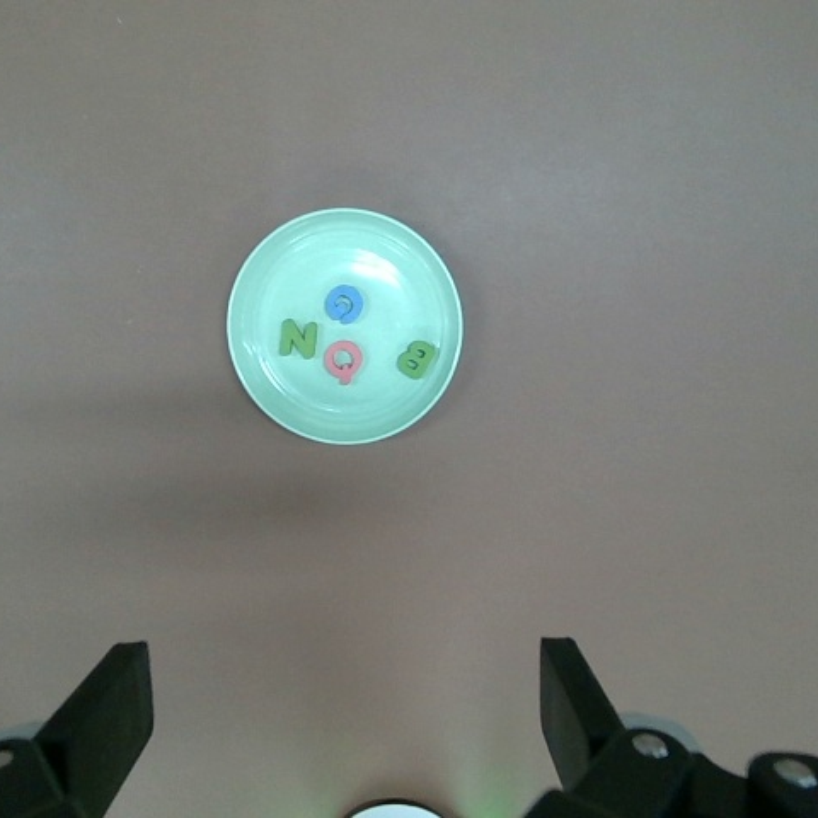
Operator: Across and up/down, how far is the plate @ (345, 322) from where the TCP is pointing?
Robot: 0.9 inches to the left / 3.5 inches up
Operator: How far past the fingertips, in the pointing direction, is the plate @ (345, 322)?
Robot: 16.7 inches
